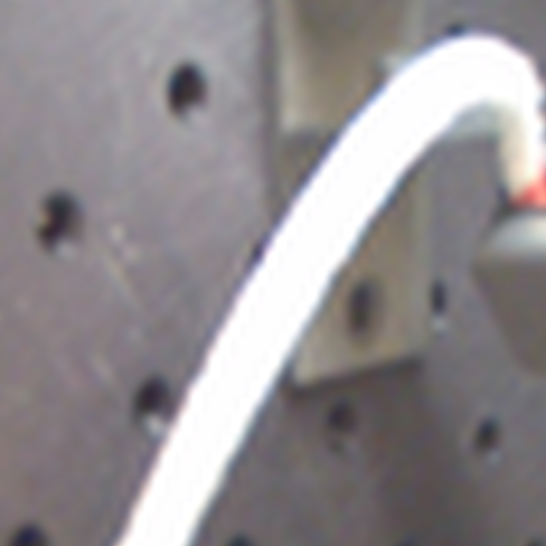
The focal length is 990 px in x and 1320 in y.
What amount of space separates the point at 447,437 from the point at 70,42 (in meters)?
0.083

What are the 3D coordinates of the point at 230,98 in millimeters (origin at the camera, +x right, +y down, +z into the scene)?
(-6, -19, 142)

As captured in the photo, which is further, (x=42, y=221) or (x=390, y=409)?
(x=390, y=409)

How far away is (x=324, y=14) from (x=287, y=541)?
2.39 inches

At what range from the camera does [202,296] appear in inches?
5.55

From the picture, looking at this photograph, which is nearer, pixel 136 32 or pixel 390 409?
pixel 136 32

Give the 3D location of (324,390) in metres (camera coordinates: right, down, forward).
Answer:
(0.008, 0.014, 0.154)

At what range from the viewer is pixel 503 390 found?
176 mm

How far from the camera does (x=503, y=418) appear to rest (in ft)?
0.580

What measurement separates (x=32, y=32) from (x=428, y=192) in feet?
0.222

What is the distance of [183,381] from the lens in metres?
0.140

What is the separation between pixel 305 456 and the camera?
15.2 centimetres

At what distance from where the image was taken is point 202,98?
0.465 ft

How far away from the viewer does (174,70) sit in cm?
14.3

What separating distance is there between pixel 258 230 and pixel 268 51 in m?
0.020

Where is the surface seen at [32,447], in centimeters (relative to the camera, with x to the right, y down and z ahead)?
(-3.2, 1.7, 12.7)

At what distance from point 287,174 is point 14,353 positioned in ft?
0.147

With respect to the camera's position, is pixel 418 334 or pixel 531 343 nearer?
pixel 531 343

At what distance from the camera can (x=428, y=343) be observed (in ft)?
0.529

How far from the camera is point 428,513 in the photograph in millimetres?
167

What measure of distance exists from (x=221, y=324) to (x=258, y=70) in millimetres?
29
